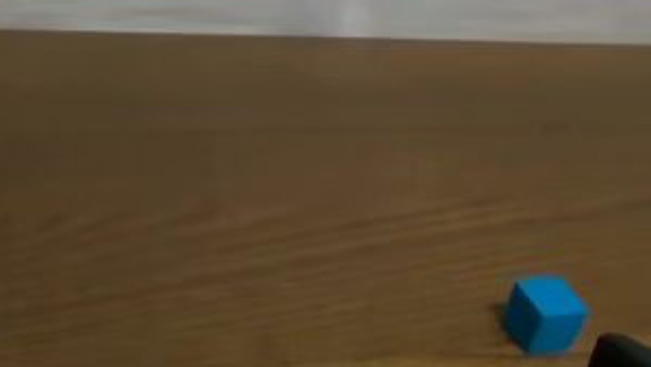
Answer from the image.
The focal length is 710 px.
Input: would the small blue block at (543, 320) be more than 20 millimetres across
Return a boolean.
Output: true
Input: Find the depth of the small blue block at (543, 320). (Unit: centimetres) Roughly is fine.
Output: 34
